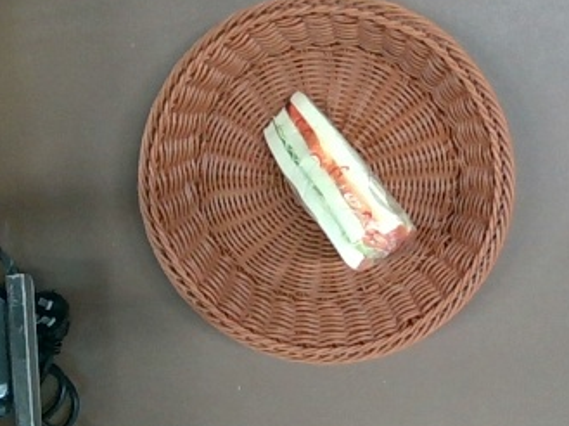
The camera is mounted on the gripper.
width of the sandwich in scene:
0.051 metres.
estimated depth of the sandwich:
0.479 metres.
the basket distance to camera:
0.554 metres.
